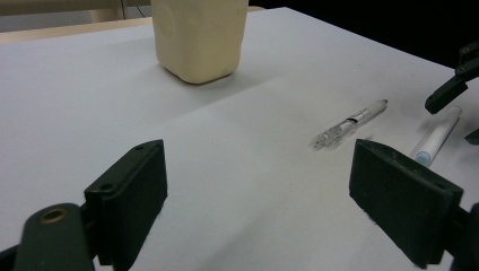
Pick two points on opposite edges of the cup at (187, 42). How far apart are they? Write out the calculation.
Real size ≈ 9.7 cm
Edges: (155, 42), (241, 42)
Size in pixels = 241 - 155 = 86 px
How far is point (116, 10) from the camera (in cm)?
149.2
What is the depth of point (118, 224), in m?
0.064
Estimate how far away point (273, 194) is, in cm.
18.5
